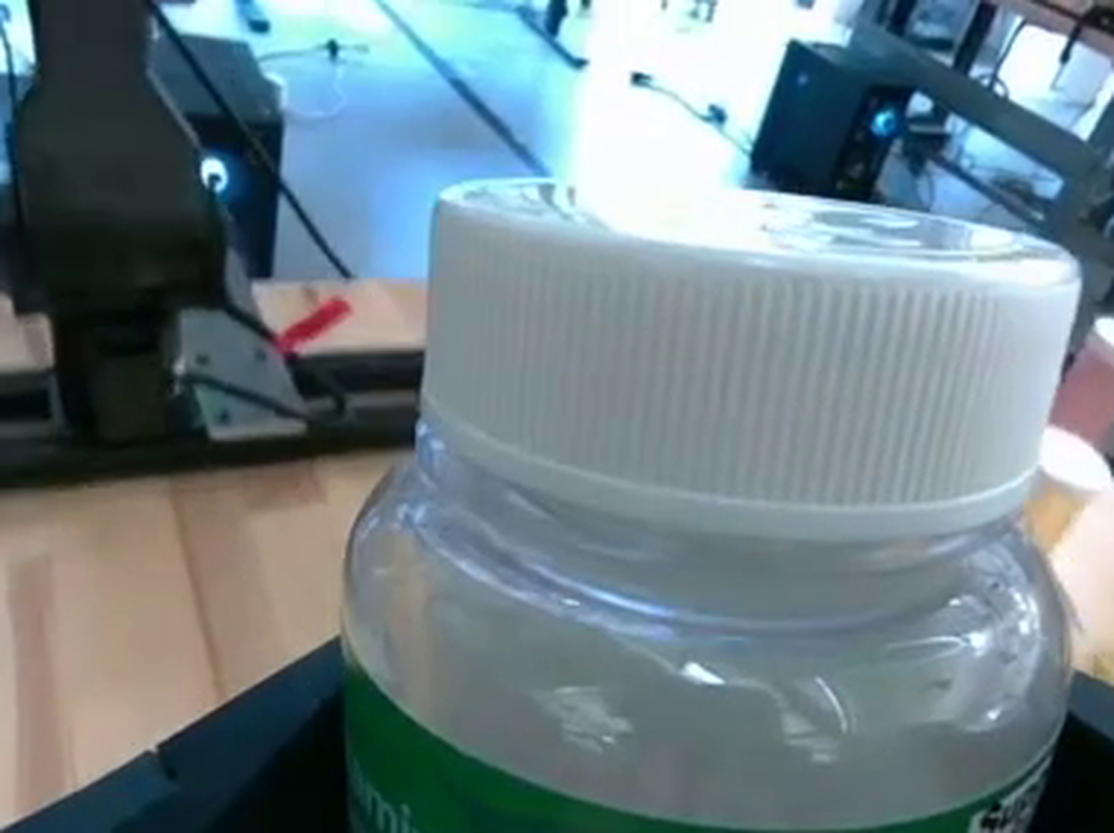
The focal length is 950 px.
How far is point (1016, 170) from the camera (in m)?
3.387
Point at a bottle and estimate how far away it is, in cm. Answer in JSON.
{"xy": [703, 612], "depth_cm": 6.3}
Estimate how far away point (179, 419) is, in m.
0.458
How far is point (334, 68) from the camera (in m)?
3.292
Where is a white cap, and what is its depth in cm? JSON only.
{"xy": [749, 363], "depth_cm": 5.7}
